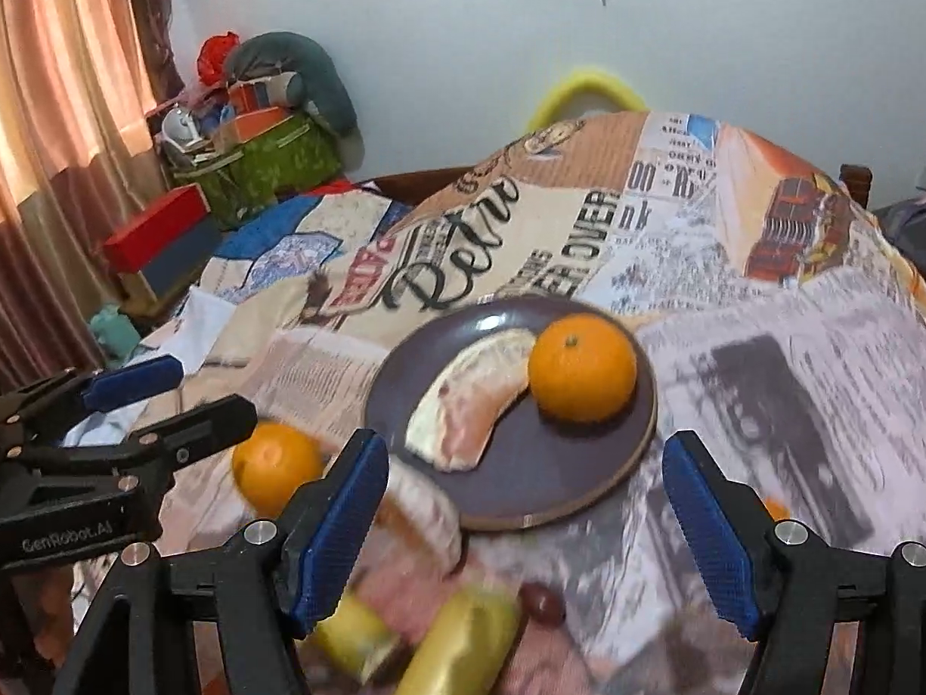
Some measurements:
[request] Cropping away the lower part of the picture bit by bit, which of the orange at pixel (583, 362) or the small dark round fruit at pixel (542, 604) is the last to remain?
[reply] the orange
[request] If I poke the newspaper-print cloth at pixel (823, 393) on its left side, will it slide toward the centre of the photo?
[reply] no
